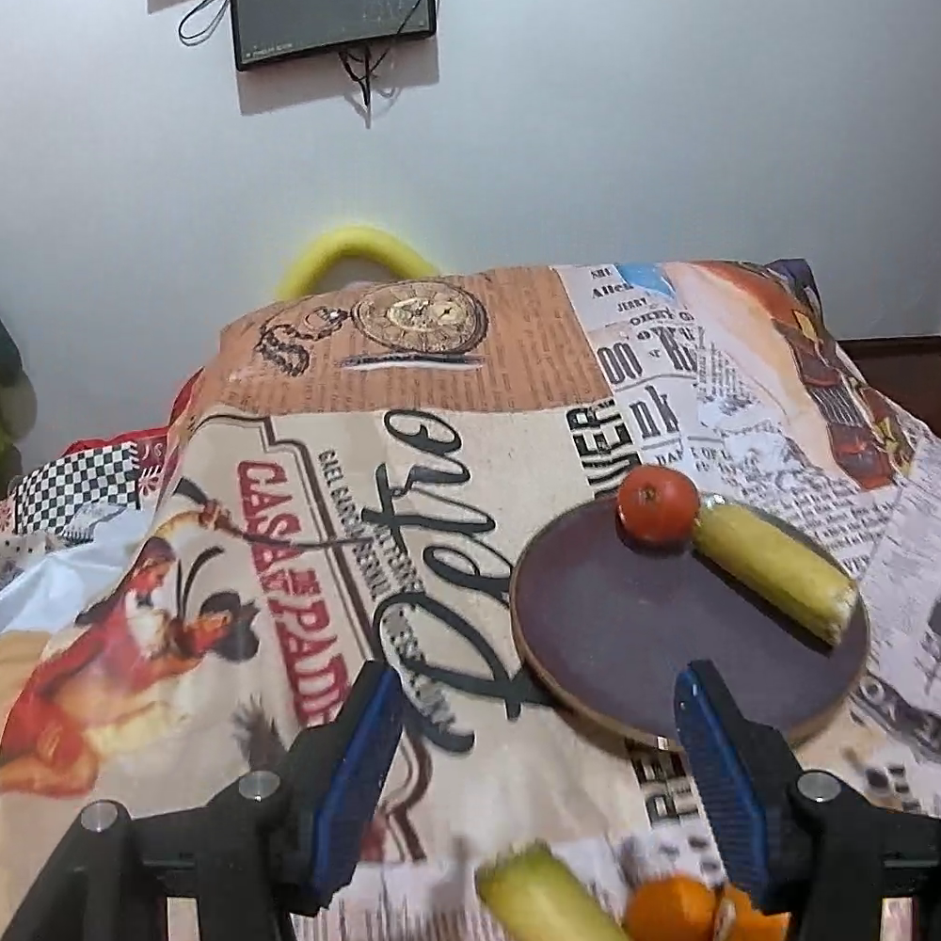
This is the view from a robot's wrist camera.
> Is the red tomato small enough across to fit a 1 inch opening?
Nope
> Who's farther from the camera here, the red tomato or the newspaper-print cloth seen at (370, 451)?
The newspaper-print cloth
